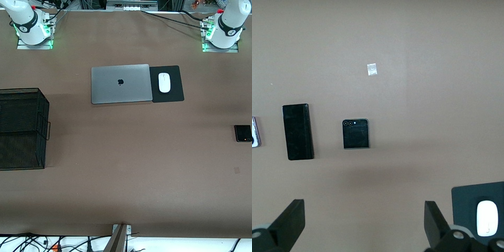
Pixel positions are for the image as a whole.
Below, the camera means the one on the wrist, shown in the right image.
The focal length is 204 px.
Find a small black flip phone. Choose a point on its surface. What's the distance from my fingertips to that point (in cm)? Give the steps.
Where the fingertips would meet: at (365, 205), depth ≈ 16.4 cm
Small black flip phone: at (356, 133), depth ≈ 57.4 cm
Forward = object depth - fingertip depth = 57.4 - 16.4 = 41.0 cm
Right of the fingertips ≈ -5.1 cm
Down from the fingertips ≈ -4.7 cm
Straight-line distance = sqrt(forward^2 + right^2 + down^2) = sqrt(41.0^2 + (-5.1)^2 + (-4.7)^2) = 41.6 cm
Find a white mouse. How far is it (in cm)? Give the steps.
Location: (487, 218)
Edges: (476, 218), (498, 218)
Size in pixels = 498 - 476 = 22 px
Real size ≈ 6.2 cm
Depth = focal length * real size / size in pixels = 204 * 6.2 / 22 = 57.5 cm
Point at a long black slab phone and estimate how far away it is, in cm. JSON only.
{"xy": [297, 132], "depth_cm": 57.0}
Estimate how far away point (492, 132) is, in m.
0.57
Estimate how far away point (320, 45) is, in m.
0.54
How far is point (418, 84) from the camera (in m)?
0.56
